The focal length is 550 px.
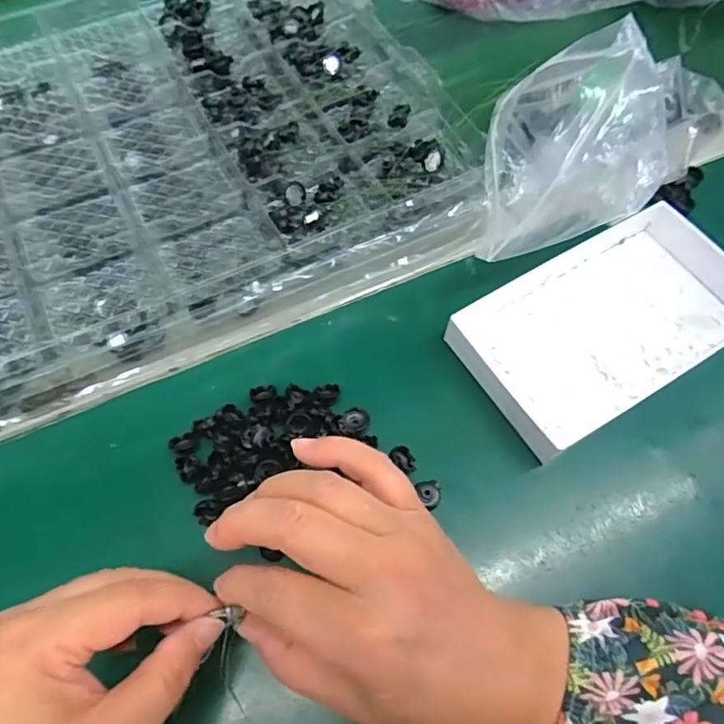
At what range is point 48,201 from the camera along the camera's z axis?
359 mm

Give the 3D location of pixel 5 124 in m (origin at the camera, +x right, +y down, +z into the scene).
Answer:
(-0.254, -0.168, 0.395)

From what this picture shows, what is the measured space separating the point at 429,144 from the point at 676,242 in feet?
0.59

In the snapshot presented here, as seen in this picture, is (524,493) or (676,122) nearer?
(524,493)

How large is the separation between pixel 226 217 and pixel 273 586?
24.1 centimetres

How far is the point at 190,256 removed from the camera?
0.34m

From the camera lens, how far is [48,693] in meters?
0.17

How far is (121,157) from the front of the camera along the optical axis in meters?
0.38

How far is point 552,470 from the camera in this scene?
0.32 metres

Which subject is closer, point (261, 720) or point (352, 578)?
point (352, 578)

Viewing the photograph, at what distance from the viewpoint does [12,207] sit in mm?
354

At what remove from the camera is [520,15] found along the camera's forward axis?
514 millimetres

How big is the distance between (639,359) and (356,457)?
217 millimetres

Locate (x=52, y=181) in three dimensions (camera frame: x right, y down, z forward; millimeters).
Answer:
(-207, -120, 369)

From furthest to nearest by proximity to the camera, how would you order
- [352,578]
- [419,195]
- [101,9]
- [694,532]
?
[101,9]
[419,195]
[694,532]
[352,578]

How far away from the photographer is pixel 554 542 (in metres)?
0.30

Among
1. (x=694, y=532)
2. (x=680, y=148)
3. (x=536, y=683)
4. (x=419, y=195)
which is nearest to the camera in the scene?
(x=536, y=683)

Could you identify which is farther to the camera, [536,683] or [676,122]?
[676,122]

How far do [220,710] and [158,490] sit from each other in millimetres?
116

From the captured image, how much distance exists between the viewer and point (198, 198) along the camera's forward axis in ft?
1.19

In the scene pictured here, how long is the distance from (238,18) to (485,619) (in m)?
0.48

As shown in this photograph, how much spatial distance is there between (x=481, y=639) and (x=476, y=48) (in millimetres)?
538

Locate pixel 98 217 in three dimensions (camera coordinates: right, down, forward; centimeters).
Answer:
(-16.9, -9.2, 35.4)
